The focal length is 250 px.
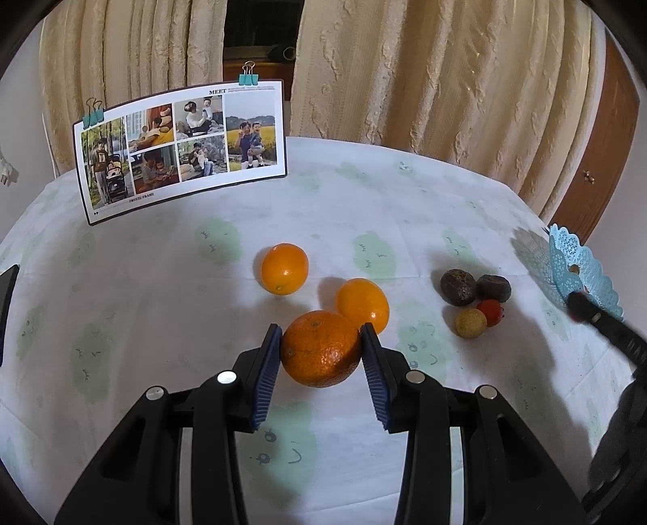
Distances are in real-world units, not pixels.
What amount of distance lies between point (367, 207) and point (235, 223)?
160mm

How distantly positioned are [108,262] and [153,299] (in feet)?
0.291

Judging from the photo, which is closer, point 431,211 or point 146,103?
point 146,103

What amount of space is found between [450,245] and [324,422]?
244mm

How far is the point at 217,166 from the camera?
0.931 feet

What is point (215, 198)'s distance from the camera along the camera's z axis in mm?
280

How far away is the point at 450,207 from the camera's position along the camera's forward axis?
34.3 centimetres

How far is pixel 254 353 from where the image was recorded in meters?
0.091

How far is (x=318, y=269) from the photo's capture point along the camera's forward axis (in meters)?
0.220

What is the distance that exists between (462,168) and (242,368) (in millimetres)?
570

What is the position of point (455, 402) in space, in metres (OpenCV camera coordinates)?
(0.045, 0.045, 0.065)

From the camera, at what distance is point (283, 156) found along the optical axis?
321 mm

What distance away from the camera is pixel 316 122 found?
0.589 m

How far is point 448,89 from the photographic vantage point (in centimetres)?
51.9

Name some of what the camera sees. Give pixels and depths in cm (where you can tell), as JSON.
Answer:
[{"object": "red tomato", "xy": [490, 312], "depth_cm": 18.3}, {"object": "basket", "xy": [582, 275]}, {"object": "photo card", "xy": [182, 150], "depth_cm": 25.0}, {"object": "yellow fruit", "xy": [471, 323], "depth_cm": 17.4}]

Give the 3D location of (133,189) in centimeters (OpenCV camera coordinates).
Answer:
(-23.7, -9.8, 23.7)

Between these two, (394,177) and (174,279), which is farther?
(394,177)

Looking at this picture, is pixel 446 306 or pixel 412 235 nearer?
pixel 446 306
